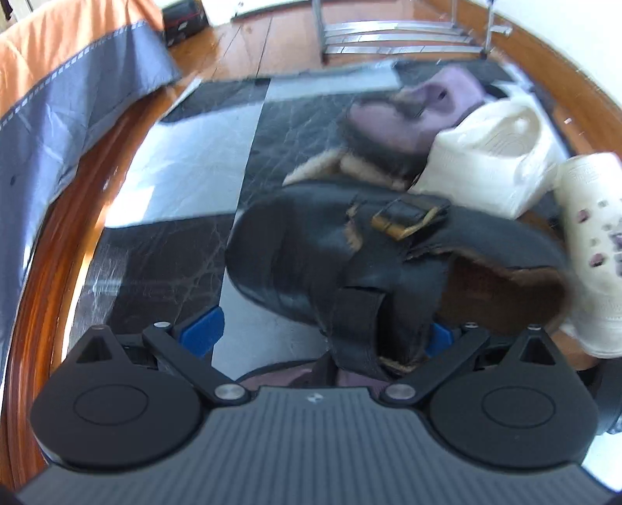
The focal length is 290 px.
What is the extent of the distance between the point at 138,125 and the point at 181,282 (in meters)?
0.50

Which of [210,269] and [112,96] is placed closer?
[210,269]

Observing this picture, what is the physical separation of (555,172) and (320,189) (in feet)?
0.73

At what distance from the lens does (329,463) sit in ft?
0.13

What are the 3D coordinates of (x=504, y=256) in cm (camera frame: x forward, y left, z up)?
(12.3, -9.4, -0.7)

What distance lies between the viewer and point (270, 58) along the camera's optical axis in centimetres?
65.9

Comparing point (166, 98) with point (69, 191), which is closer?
point (69, 191)

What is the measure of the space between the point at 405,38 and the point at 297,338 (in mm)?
759

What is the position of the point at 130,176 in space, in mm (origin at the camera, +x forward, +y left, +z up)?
(484, 368, 130)

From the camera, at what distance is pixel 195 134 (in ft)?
1.67

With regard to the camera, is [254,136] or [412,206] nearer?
[412,206]

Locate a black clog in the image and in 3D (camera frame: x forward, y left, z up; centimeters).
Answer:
(388,272), at (14.0, -3.6, -1.5)

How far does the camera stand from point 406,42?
0.59m

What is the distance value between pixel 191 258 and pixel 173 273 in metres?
0.03

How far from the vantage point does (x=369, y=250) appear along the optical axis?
0.498 feet

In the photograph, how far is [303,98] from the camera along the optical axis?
0.51 meters

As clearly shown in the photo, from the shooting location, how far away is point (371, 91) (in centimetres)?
49.3

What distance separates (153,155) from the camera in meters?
0.50
